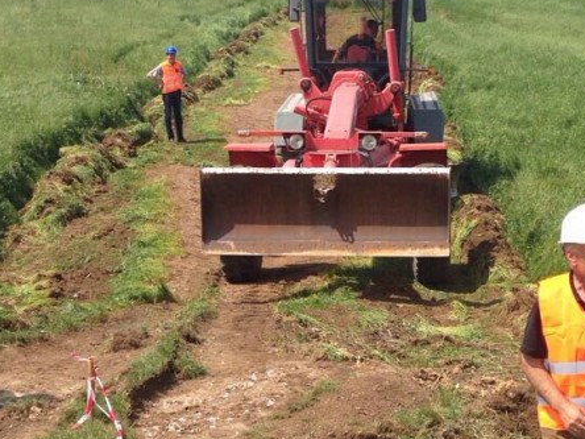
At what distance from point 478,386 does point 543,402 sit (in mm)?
2630

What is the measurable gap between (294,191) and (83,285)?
86.7 inches

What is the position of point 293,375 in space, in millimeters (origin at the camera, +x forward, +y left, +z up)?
(7300, -5, -1108)

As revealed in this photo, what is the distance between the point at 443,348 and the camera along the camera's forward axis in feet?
26.2

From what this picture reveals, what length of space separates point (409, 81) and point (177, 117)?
5211 mm

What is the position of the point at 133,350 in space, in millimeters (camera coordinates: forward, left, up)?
(7785, 1205, -991)

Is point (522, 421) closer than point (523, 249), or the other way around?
point (522, 421)

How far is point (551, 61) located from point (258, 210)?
57.0 feet

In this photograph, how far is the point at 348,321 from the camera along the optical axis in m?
8.62

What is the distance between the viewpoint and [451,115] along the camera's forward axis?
60.4 feet

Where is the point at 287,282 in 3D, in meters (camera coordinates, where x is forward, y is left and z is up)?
(10.11, 0.05, -0.62)

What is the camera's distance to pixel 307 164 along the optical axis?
10.1m

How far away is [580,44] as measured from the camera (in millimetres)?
33521

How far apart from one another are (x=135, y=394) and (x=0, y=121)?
9.82m

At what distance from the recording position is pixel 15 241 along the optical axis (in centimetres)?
1133

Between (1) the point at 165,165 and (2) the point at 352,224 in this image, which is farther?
(1) the point at 165,165

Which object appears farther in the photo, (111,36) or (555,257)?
(111,36)

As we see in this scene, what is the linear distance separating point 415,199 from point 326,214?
2.74ft

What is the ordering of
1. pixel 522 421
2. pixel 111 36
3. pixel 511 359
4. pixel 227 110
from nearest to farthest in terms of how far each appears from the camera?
pixel 522 421 < pixel 511 359 < pixel 227 110 < pixel 111 36

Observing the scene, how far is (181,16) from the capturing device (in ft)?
122

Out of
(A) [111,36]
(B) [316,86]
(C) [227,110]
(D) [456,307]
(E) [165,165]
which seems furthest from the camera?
(A) [111,36]

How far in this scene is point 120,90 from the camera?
1957 centimetres

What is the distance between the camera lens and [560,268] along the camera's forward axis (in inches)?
365
